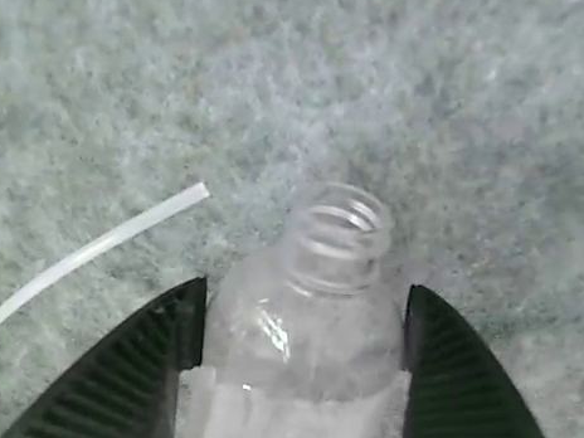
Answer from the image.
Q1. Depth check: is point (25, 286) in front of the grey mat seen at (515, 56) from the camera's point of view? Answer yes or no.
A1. no

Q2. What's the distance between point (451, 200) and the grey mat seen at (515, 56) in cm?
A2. ~3.2 cm

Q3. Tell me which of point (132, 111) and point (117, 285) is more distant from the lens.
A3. point (117, 285)

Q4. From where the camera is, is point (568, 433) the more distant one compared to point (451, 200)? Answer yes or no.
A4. yes

